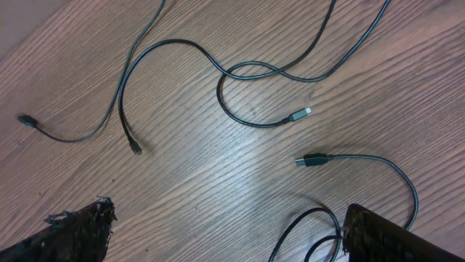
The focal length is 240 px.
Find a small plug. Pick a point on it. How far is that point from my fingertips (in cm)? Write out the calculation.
Where the fingertips would meet: at (229, 216), depth ≈ 9.5 cm
Small plug: at (25, 118), depth ≈ 40.3 cm
Forward = object depth − fingertip depth = 40.3 − 9.5 = 30.8 cm
Right of the fingertips ≈ -35.4 cm
Down from the fingertips ≈ -5.4 cm
Distance = √(forward² + right² + down²) = √(30.8² + (-35.4)² + (-5.4)²) = 47.2 cm
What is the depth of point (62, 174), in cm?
39.3
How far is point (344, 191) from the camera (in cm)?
31.4
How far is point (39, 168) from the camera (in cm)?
40.2
